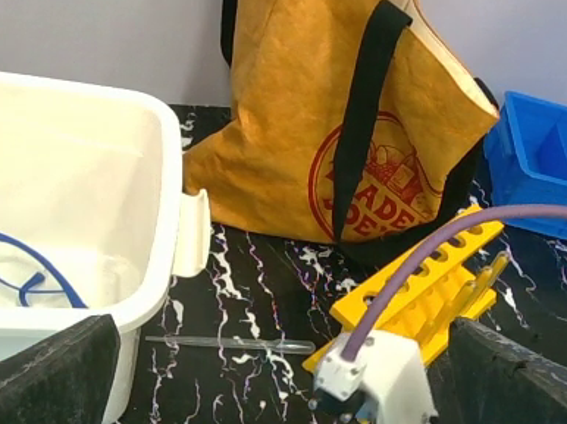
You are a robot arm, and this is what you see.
The estimated depth of pixel (128, 368) from the camera is 16 inches.
The estimated depth of pixel (124, 423) from the camera is 18 inches.
The estimated depth of pixel (44, 176) from the camera is 20 inches.
Pixel (102, 336) appears at a camera distance of 5 inches.
